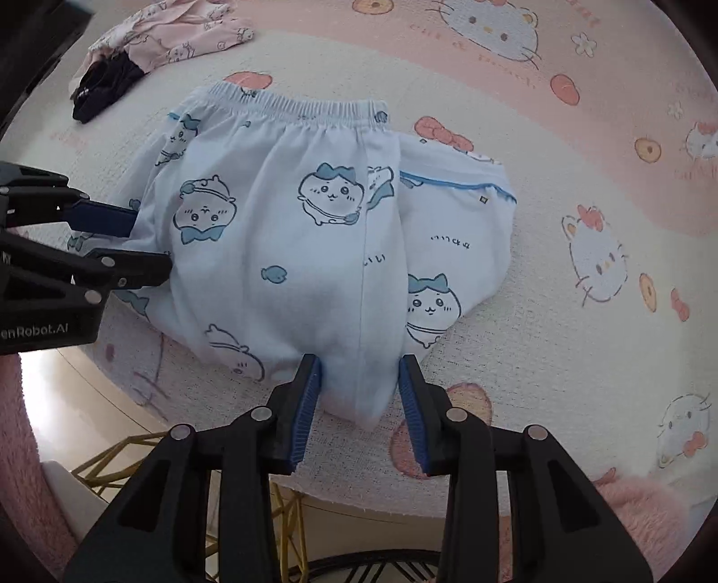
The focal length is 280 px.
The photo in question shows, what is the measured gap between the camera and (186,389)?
0.150 meters

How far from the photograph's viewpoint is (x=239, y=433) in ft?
0.231

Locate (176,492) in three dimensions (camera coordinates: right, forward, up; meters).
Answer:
(-0.046, 0.047, -0.050)

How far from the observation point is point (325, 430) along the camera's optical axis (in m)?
0.159

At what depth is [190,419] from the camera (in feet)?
0.475

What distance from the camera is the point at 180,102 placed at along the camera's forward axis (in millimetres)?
205

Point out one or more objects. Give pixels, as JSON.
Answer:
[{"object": "pink fleece sleeves", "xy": [642, 507]}]

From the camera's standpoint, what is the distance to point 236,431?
0.071 metres

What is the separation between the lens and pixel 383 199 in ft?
0.453

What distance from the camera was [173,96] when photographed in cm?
21.0
